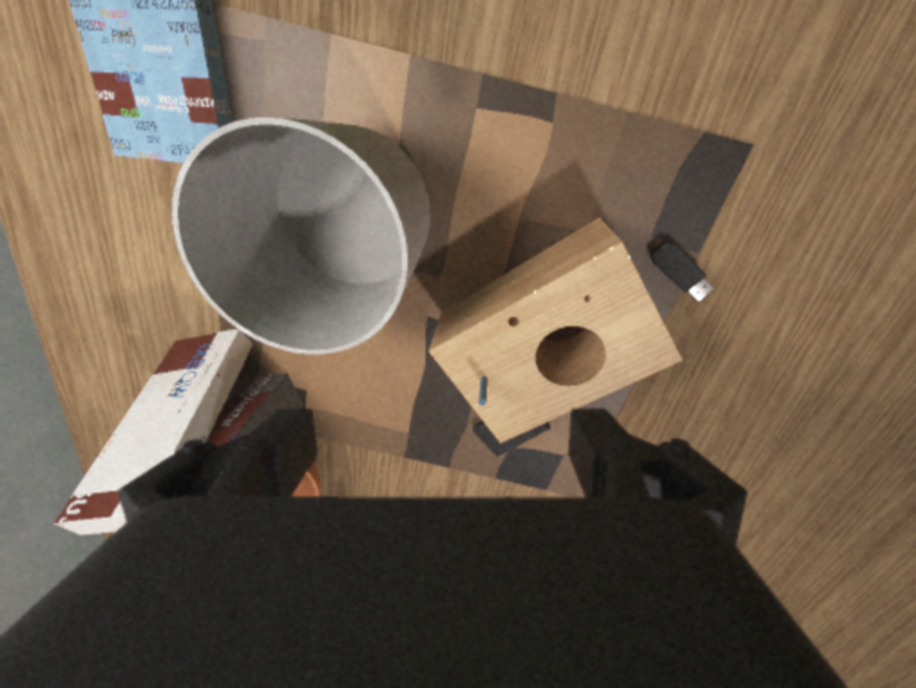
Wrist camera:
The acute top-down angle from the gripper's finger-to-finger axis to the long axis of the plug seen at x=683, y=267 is 40 degrees.
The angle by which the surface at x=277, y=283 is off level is 88 degrees.
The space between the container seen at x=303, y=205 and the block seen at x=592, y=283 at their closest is 1.5 inches.
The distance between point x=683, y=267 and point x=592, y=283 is 3.4 inches.
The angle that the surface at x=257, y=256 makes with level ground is 88 degrees.
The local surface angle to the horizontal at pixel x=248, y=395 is 90 degrees.
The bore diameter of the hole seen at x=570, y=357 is 1.7 inches.
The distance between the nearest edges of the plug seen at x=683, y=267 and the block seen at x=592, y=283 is 0.6 inches.
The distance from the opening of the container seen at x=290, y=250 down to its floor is 3.7 inches.
